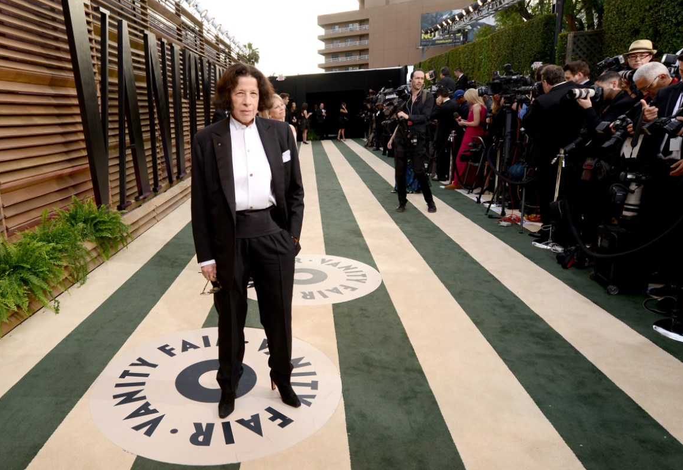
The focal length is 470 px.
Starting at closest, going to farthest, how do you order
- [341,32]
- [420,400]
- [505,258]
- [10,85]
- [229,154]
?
[229,154] < [420,400] < [10,85] < [505,258] < [341,32]

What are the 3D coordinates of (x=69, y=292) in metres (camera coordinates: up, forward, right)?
(-0.52, 4.29, -2.48)

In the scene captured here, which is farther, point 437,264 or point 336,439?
point 437,264

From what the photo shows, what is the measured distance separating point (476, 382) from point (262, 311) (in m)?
1.38

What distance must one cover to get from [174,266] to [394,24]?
64.7 m

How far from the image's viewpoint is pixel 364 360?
3.11 meters

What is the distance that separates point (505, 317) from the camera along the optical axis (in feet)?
12.3

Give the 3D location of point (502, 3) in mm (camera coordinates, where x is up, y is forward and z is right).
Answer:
(10484, 21219, 7300)

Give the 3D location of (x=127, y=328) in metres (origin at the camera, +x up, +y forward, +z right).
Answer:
(-0.72, 3.58, -1.63)

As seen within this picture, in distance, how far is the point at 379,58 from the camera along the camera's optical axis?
208 ft

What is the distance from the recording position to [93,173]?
5.14 metres

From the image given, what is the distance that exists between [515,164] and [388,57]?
6116 cm

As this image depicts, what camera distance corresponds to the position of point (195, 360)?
10.2 ft

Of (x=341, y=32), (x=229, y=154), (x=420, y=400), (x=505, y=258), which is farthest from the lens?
(x=341, y=32)

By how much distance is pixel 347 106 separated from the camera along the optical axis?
23.8 meters

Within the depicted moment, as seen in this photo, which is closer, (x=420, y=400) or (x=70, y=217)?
(x=420, y=400)

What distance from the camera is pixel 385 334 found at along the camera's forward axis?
137 inches

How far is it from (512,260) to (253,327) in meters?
2.98

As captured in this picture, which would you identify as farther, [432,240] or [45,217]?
[432,240]

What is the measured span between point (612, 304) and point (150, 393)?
143 inches

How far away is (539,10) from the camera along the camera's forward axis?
96.4 ft

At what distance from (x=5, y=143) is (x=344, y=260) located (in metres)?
3.37

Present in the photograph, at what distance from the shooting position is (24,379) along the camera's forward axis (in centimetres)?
288
